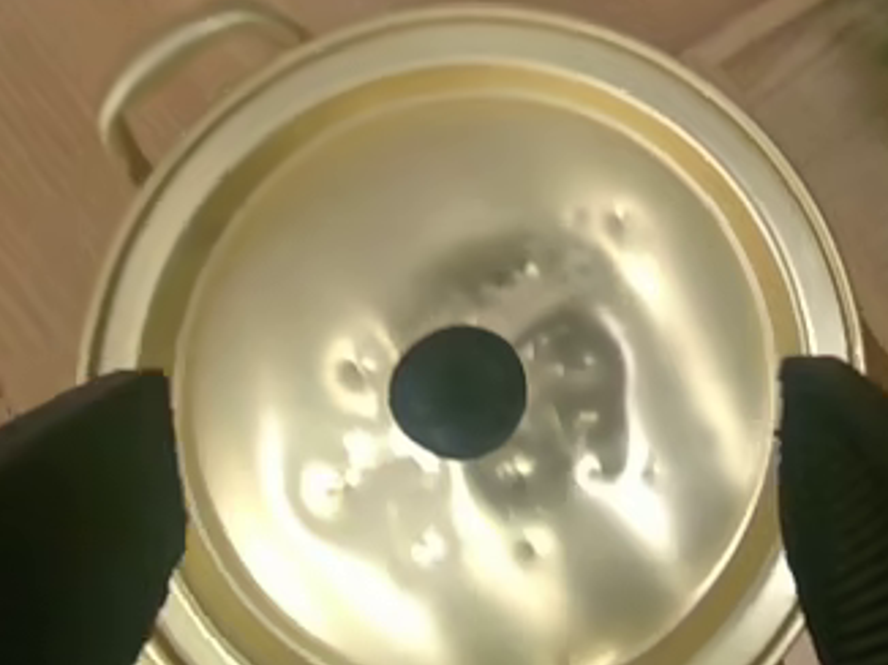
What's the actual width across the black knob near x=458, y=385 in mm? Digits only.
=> 28
